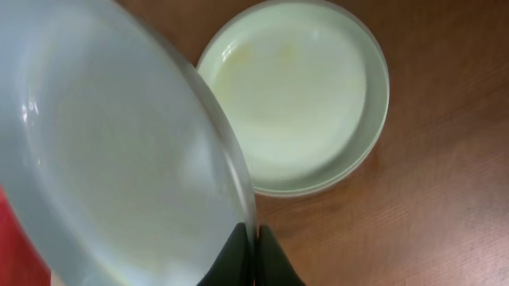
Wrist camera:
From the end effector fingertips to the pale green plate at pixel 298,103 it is 17.7 centimeters.
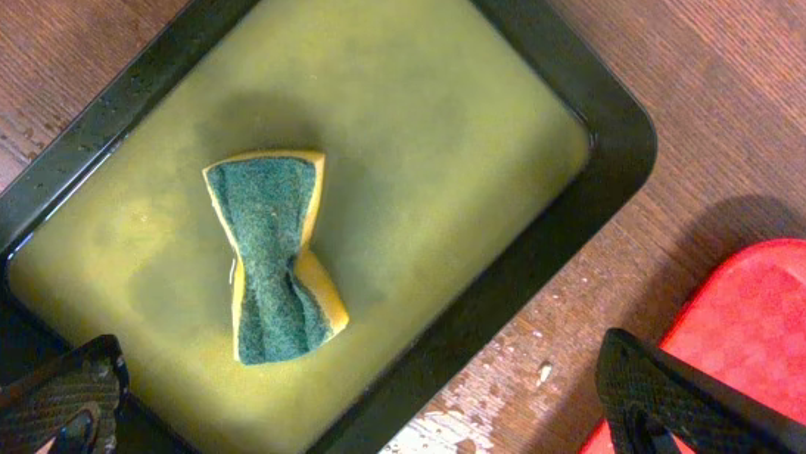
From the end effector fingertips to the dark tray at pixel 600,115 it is 19.4 centimeters.
